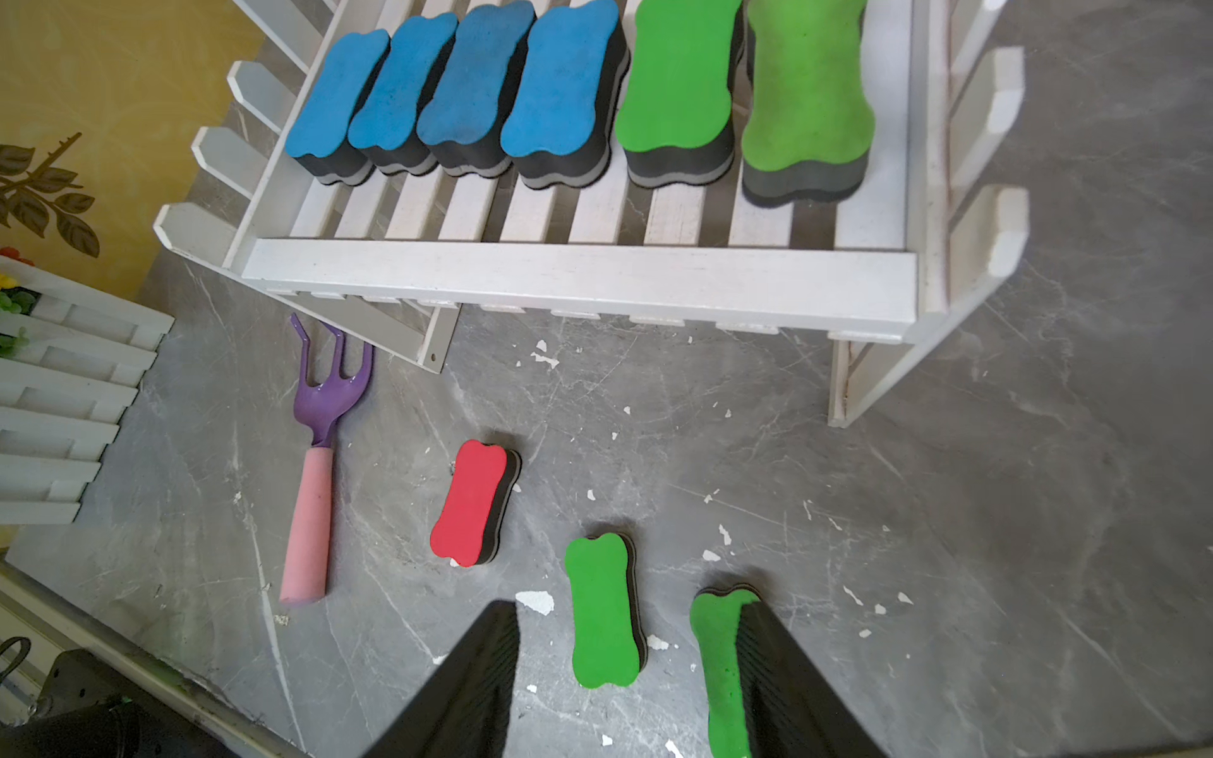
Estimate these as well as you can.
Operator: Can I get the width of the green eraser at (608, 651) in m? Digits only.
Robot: 0.04
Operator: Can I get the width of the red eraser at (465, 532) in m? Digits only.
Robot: 0.04
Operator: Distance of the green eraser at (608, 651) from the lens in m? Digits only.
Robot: 0.23
